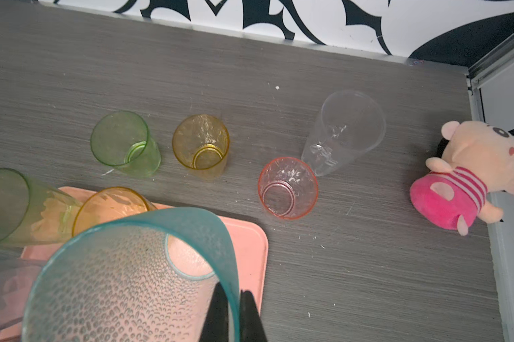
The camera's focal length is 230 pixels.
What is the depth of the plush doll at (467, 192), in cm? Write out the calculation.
True span: about 16.7 cm
Edges: (448, 229), (501, 128)
Apparent span = sqrt((501 - 448)^2 + (229 - 128)^2) = 114 px
Distance = focal length * true span / apparent span = 230 * 16.7 / 114 = 33.7 cm
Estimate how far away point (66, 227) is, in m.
0.312
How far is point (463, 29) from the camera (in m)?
0.446
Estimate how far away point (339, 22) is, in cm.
47.6
